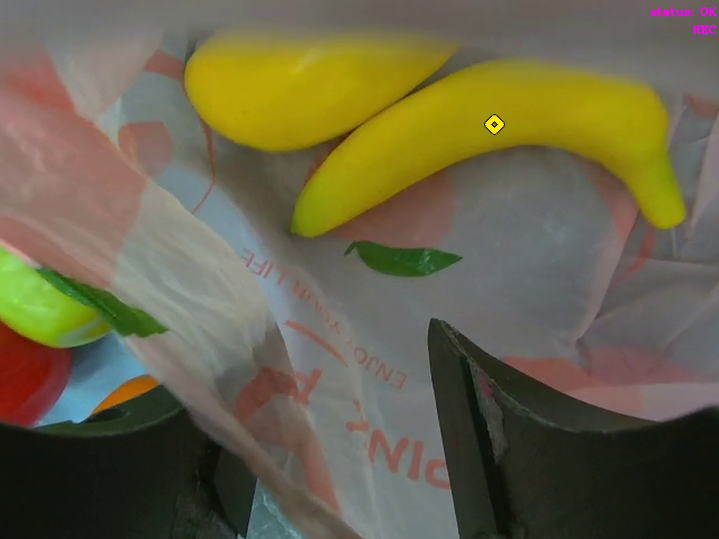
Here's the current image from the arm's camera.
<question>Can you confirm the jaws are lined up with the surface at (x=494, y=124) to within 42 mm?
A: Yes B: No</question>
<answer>B</answer>
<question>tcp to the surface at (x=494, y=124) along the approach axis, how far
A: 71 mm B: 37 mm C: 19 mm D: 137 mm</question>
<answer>A</answer>
